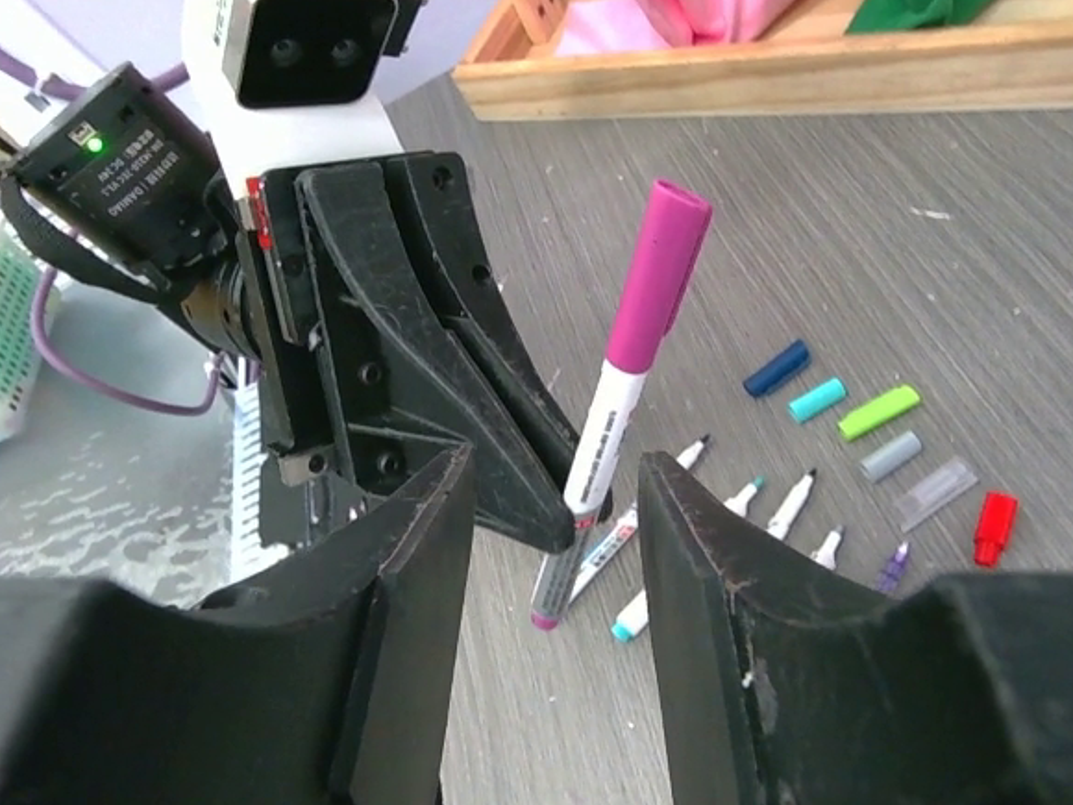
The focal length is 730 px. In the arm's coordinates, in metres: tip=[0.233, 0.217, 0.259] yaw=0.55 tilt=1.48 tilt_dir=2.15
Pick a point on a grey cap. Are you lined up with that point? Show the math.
Grey cap: at (901, 450)
Spot straight below the gripper: (741, 695)
Offset right in the image ≈ 0.097 m
Offset up in the image ≈ 0.105 m
Image right, in the arm's axes = (cos(yaw), sin(yaw)) = (cos(0.55), sin(0.55)) = (0.853, 0.523)
Image up, in the arm's axes = (-sin(yaw), cos(yaw)) = (-0.523, 0.853)
Move = offset right · image right + offset up · image up = 0.097 · (0.853, 0.523) + 0.105 · (-0.523, 0.853) = (0.028, 0.140) m
New position = tip + move = (0.233, 0.217) + (0.028, 0.140) = (0.261, 0.357) m
Distance to move = √(0.028² + 0.140²) = 0.143 m
Lined up (within 0.02 m)? 0.143 ≥ 0.02, so no
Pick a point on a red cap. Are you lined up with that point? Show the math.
Red cap: at (1001, 507)
Spot straight below the gripper: (741, 695)
Offset right in the image ≈ 0.131 m
Offset up in the image ≈ 0.066 m
Image right, in the arm's axes = (cos(yaw), sin(yaw)) = (cos(0.55), sin(0.55)) = (0.853, 0.523)
Image up, in the arm's axes = (-sin(yaw), cos(yaw)) = (-0.523, 0.853)
Move = offset right · image right + offset up · image up = 0.131 · (0.853, 0.523) + 0.066 · (-0.523, 0.853) = (0.077, 0.125) m
New position = tip + move = (0.233, 0.217) + (0.077, 0.125) = (0.310, 0.342) m
Distance to move = √(0.077² + 0.125²) = 0.147 m
Lined up (within 0.02 m)? 0.147 ≥ 0.02, so no
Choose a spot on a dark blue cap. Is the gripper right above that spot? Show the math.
Dark blue cap: at (790, 359)
Spot straight below the gripper: (741, 695)
Offset right in the image ≈ 0.055 m
Offset up in the image ≈ 0.169 m
Image right, in the arm's axes = (cos(yaw), sin(yaw)) = (cos(0.55), sin(0.55)) = (0.853, 0.523)
Image up, in the arm's axes = (-sin(yaw), cos(yaw)) = (-0.523, 0.853)
Move = offset right · image right + offset up · image up = 0.055 · (0.853, 0.523) + 0.169 · (-0.523, 0.853) = (-0.041, 0.173) m
New position = tip + move = (0.233, 0.217) + (-0.041, 0.173) = (0.192, 0.390) m
Distance to move = √((-0.041)² + 0.173²) = 0.178 m
Lined up (within 0.02 m)? 0.178 ≥ 0.02, so no
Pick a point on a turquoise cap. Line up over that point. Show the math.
Turquoise cap: at (811, 404)
Spot straight below the gripper: (741, 695)
Offset right in the image ≈ 0.059 m
Offset up in the image ≈ 0.141 m
Image right, in the arm's axes = (cos(yaw), sin(yaw)) = (cos(0.55), sin(0.55)) = (0.853, 0.523)
Image up, in the arm's axes = (-sin(yaw), cos(yaw)) = (-0.523, 0.853)
Move = offset right · image right + offset up · image up = 0.059 · (0.853, 0.523) + 0.141 · (-0.523, 0.853) = (-0.023, 0.151) m
New position = tip + move = (0.233, 0.217) + (-0.023, 0.151) = (0.210, 0.368) m
Distance to move = √((-0.023)² + 0.151²) = 0.153 m
Lined up already (within 0.02 m)? 0.153 ≥ 0.02, so no
